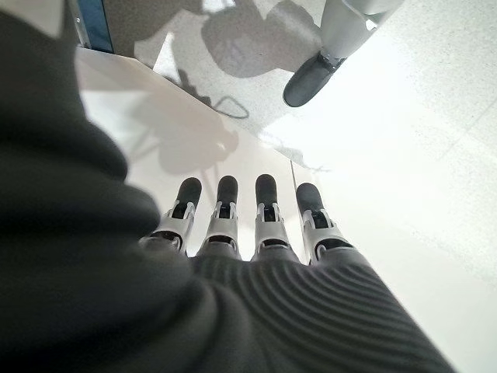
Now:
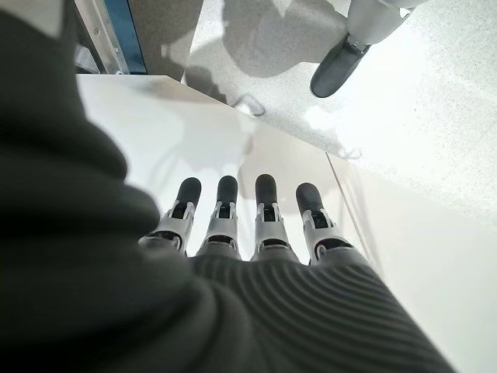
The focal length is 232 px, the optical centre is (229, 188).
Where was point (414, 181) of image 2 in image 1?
[369, 198]
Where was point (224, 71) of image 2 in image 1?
[200, 66]
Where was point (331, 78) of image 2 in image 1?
[303, 89]
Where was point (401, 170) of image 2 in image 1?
[359, 187]
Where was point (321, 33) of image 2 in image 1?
[298, 43]
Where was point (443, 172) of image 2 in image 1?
[396, 193]
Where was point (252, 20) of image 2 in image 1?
[233, 18]
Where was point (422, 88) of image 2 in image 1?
[385, 110]
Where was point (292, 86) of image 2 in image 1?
[266, 91]
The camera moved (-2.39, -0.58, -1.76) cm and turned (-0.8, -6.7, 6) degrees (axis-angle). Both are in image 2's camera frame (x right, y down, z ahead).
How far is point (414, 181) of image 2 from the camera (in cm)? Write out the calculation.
Match in image 1: (369, 198)
Lens distortion: small
Corrected for the turn = (369, 198) rotated by (0.8, 6.7, -6) degrees = (409, 178)
Parallax in x = 409 - 414 = -5 px, too small to triangulate
Estimated depth ≈ 57.8 cm
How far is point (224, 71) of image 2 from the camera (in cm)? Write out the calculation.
Match in image 1: (200, 66)
Lens distortion: small
Corrected for the turn = (200, 66) rotated by (0.8, 6.7, -6) degrees = (214, 65)
Parallax in x = 214 - 224 = -10 px
Pixels from centre = 214 - 229 = -15 px
Depth = (focal length * move right - pixels from centre * move ahead) / parallax = (232 * (-2.39) - (-15) * (-1.76)) / (-10) = (-554.48 - 26.4) / (-10) = -580.88 / (-10) = 58.1 cm
